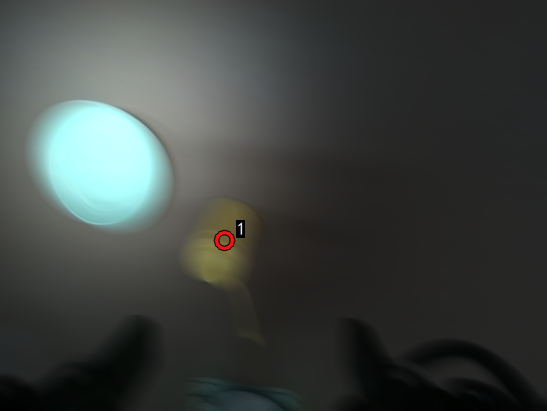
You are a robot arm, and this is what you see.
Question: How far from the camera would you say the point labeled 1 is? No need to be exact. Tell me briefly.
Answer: Estimated at 16 in.

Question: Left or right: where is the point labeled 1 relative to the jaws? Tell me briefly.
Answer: Left, judging by the image.

